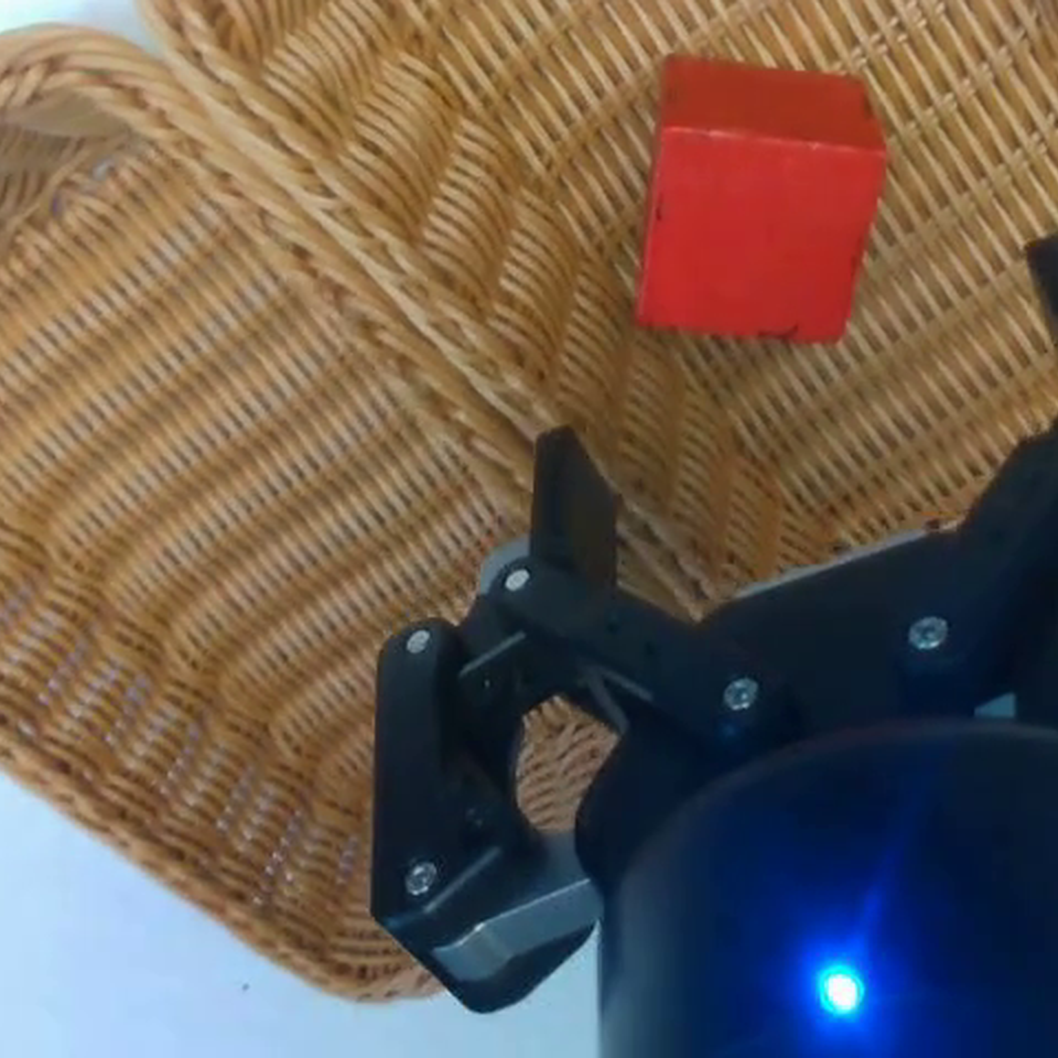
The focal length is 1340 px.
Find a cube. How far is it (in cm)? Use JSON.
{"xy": [757, 201], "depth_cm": 30.3}
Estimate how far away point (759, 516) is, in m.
0.404
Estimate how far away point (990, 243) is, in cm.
37.0
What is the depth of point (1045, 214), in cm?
36.7
